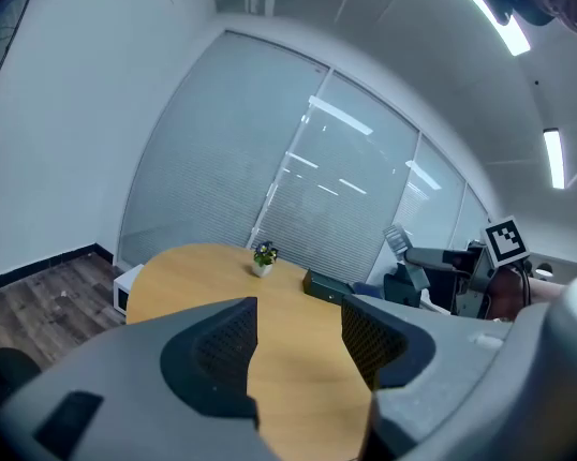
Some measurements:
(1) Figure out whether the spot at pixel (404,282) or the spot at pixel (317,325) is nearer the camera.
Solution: The spot at pixel (317,325).
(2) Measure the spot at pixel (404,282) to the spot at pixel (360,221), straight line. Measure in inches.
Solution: 30.3 inches.
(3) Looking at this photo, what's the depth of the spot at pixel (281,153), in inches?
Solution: 44.2 inches.
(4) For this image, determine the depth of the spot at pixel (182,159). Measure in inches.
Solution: 41.2 inches.
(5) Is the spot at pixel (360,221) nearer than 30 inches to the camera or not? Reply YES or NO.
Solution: NO.
